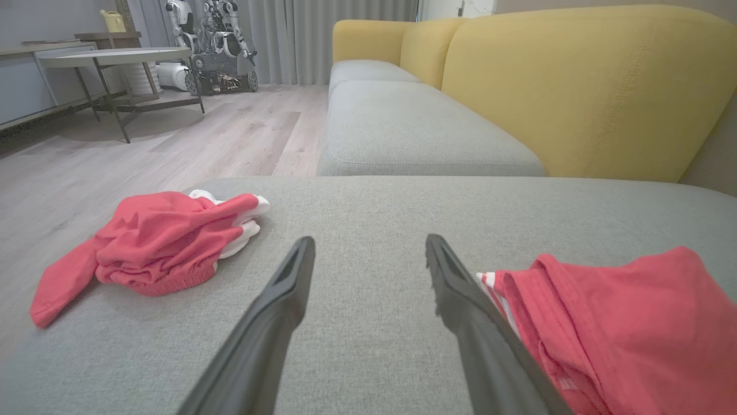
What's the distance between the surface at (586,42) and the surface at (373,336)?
0.813m
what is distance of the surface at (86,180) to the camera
1.220m
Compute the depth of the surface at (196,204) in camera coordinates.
0.338m
